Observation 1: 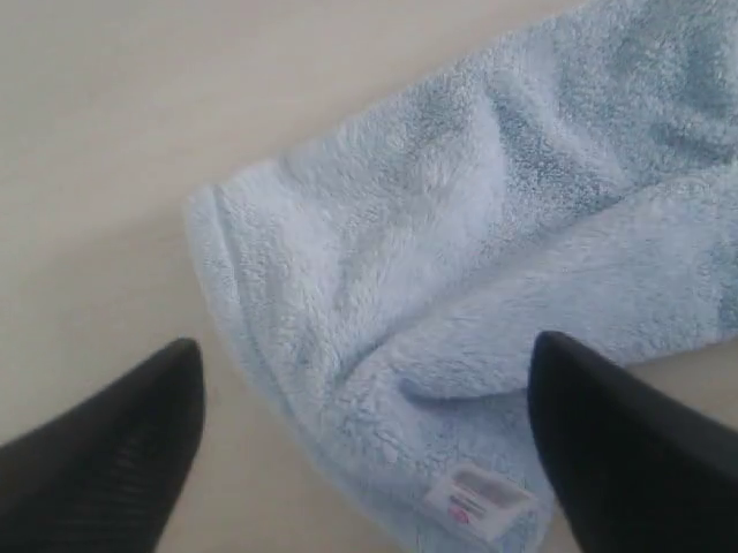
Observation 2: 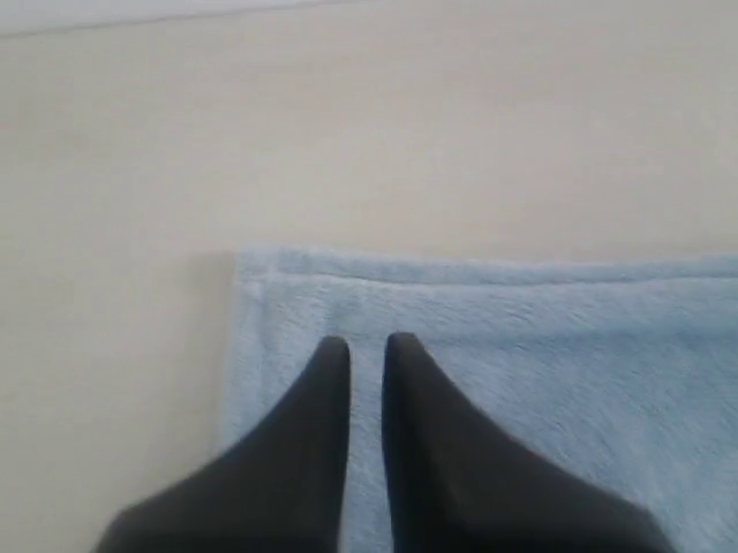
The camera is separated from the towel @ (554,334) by 28.1 cm.
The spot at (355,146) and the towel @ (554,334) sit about 15.0 cm from each other.
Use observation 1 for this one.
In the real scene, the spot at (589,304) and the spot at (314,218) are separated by 13.5 cm, point to point.
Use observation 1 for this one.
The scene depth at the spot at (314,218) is 28.6 cm.
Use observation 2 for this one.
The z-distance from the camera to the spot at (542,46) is 37.9 cm.
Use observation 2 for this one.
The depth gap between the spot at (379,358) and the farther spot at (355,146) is 6.3 cm.
